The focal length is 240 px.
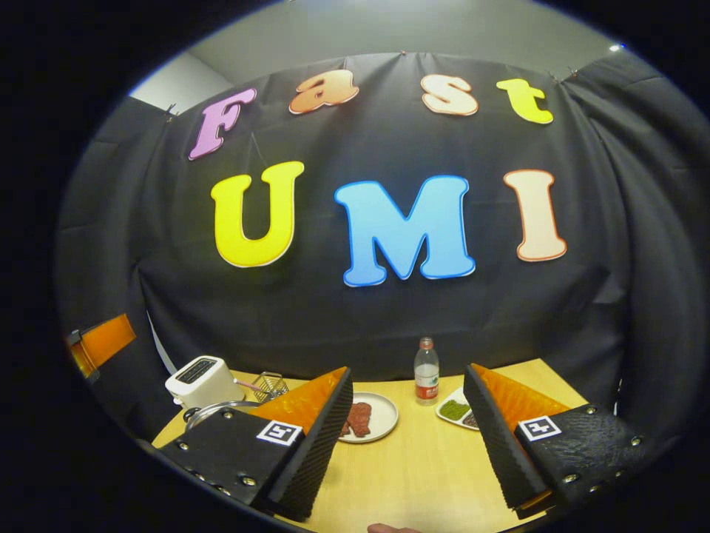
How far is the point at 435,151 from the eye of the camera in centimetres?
54.9

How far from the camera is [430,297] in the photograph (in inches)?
23.70

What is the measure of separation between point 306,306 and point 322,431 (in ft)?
1.966

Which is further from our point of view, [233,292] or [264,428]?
[233,292]

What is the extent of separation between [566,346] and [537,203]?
0.539 metres

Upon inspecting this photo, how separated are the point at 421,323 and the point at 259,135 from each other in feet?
2.735

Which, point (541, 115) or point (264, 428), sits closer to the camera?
point (264, 428)

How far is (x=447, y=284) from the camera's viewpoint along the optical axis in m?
0.589

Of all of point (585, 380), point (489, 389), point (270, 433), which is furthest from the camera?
point (585, 380)

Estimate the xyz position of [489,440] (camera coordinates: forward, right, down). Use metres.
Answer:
(0.063, 0.052, 0.087)

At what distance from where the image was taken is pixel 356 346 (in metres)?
0.660

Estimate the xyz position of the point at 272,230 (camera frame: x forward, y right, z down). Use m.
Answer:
(0.623, -0.232, -0.111)

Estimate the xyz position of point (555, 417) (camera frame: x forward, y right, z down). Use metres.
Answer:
(0.046, 0.071, 0.066)

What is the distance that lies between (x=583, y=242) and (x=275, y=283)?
3.100 ft

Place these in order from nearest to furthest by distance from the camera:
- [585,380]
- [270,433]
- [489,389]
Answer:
[270,433]
[489,389]
[585,380]

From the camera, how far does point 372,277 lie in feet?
2.045

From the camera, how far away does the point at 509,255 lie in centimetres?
54.0

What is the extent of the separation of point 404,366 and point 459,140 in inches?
30.46

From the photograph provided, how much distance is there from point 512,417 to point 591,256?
0.779 meters

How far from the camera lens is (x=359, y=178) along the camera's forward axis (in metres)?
0.594

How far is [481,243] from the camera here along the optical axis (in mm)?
555

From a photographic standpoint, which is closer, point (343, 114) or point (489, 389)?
point (489, 389)

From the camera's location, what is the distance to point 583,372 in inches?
17.06
